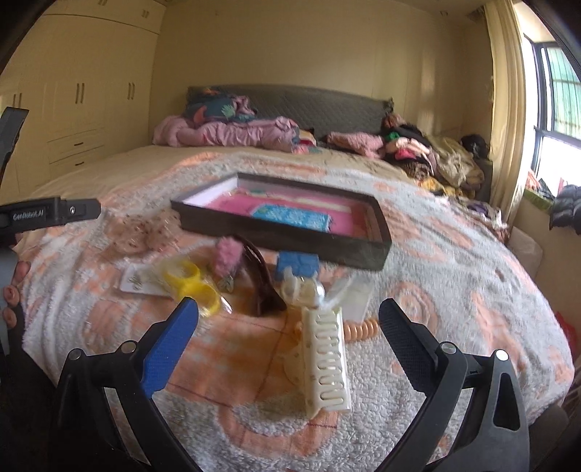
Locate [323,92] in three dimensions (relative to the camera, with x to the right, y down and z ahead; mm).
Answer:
(342, -1437, 1840)

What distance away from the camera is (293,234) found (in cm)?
25.5

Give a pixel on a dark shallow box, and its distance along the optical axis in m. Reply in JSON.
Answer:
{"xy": [291, 240], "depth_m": 0.259}

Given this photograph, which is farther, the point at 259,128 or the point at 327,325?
the point at 259,128

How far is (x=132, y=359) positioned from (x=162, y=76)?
324.1 centimetres

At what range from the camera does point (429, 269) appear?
0.827 ft

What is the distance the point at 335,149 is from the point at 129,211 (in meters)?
1.723

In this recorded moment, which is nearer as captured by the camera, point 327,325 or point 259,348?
point 327,325

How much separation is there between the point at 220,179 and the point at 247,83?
222.4 cm

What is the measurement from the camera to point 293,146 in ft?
4.125

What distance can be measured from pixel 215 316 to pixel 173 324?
0.101 m

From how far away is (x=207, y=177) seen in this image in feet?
1.811

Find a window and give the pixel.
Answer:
(558, 109)

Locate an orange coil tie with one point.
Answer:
(361, 330)

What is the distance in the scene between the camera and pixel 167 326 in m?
0.076

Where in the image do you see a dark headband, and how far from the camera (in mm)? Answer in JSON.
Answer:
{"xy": [265, 287], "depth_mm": 187}

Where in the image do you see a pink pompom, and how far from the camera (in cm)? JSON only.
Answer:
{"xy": [226, 254], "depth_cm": 20.3}

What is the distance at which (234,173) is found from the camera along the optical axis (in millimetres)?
462

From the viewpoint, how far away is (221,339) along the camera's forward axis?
156 mm

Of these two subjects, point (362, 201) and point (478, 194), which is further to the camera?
point (478, 194)

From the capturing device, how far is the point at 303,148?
135.1 cm

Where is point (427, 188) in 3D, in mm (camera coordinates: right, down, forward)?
(1045, -374, 1415)
